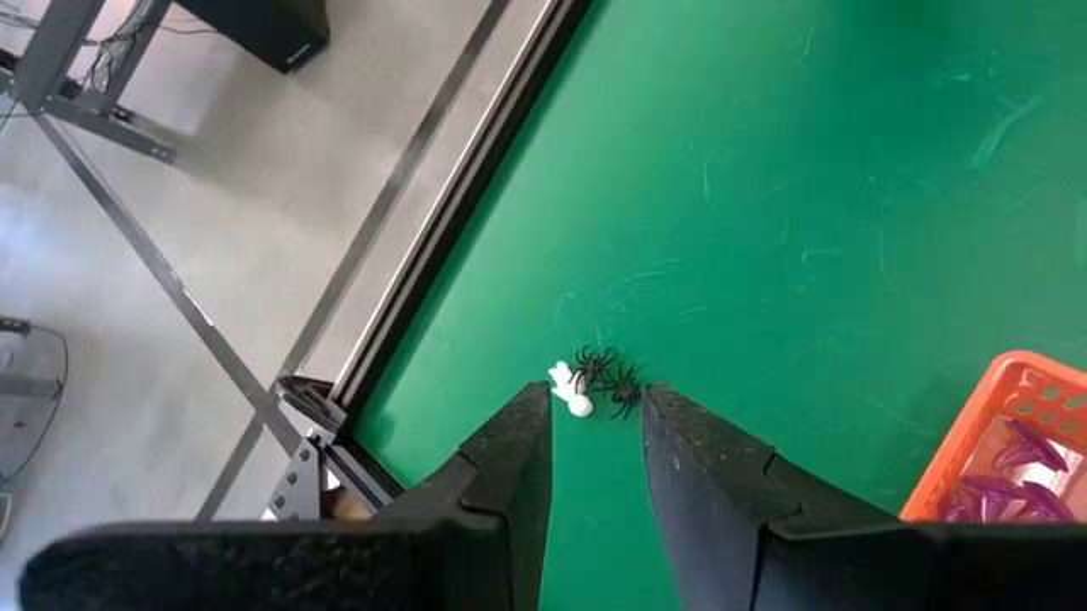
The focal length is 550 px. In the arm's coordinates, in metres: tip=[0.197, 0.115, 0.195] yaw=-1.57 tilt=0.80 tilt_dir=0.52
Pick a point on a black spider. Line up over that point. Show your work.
Black spider: at (620, 384)
Going straight down, the gripper lands at: (751, 457)
Error right in the picture ≈ -0.067 m
Error up in the picture ≈ 0.044 m
Picture right, in the arm's axes = (cos(yaw), sin(yaw)) = (cos(-1.57), sin(-1.57)) = (0.001, -1.000)
Picture up, in the arm's axes = (-sin(yaw), cos(yaw)) = (1.000, 0.001)
Move = error right × picture right + error up × picture up = -0.067 × (0.001, -1.000) + 0.044 × (1.000, 0.001) = (0.044, 0.067) m
Goal = tip + move = (0.197, 0.115) + (0.044, 0.067) = (0.241, 0.182) m
Distance to move = √(0.044² + 0.067²) = 0.080 m
Lined up before moving (within 0.02 m)? 0.080 ≥ 0.02, so no
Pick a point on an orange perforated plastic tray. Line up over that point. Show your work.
Orange perforated plastic tray: at (1031, 389)
Going straight down, the gripper lands at: (751, 457)
Error right in the picture ≈ 0.109 m
Error up in the picture ≈ 0.019 m
Picture right, in the arm's axes = (cos(yaw), sin(yaw)) = (cos(-1.57), sin(-1.57)) = (0.001, -1.000)
Picture up, in the arm's axes = (-sin(yaw), cos(yaw)) = (1.000, 0.001)
Move = error right × picture right + error up × picture up = 0.109 × (0.001, -1.000) + 0.019 × (1.000, 0.001) = (0.019, -0.109) m
Goal = tip + move = (0.197, 0.115) + (0.019, -0.109) = (0.216, 0.006) m
Distance to move = √(0.019² + (-0.109)²) = 0.111 m
Lined up before moving (within 0.02 m)? 0.111 ≥ 0.02, so no
